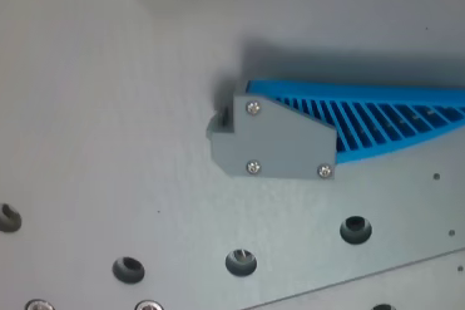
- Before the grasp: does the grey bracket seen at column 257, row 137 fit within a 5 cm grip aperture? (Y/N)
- Y.
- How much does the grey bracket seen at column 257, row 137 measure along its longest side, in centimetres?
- Approximately 6 cm.
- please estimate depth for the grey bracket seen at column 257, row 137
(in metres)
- 0.37 m or so.
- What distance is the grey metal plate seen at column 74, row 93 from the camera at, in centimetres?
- Looks like 40 cm.
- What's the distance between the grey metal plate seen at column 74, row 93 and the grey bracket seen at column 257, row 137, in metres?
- Approximately 0.11 m.
